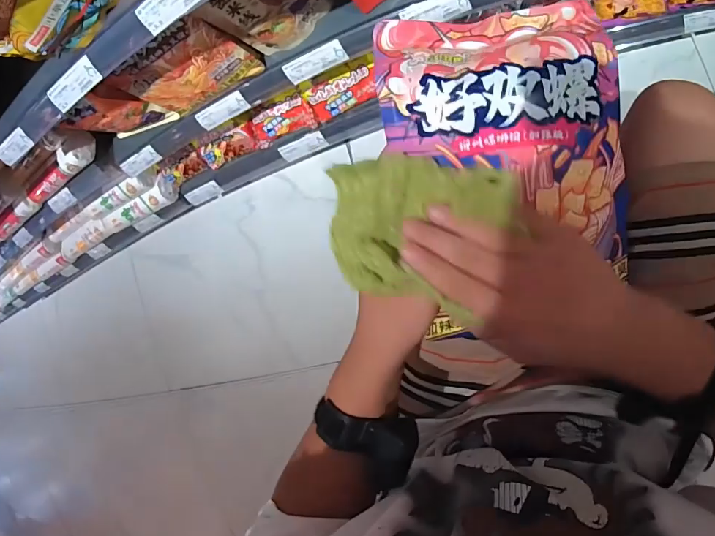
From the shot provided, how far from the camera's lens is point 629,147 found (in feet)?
1.155

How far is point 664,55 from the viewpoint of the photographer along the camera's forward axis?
2.237 feet

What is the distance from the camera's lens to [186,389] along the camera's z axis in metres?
1.249

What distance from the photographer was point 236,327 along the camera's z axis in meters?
1.119

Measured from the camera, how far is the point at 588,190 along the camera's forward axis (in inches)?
11.27

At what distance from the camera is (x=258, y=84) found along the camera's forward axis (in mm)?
646

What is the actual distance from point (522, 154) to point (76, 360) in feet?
5.611

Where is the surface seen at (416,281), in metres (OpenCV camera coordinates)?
(0.041, 0.009, 0.310)

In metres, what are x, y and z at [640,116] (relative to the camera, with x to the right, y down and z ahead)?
(0.264, -0.144, 0.346)

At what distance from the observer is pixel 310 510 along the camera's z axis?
0.352 m

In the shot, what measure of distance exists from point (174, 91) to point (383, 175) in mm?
458

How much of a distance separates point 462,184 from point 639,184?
0.195m

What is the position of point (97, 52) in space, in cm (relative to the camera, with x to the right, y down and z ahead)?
(-30.6, -23.5, 40.6)

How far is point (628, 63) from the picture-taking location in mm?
719

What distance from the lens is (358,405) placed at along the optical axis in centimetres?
35.2

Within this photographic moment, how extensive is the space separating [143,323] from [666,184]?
1384 millimetres
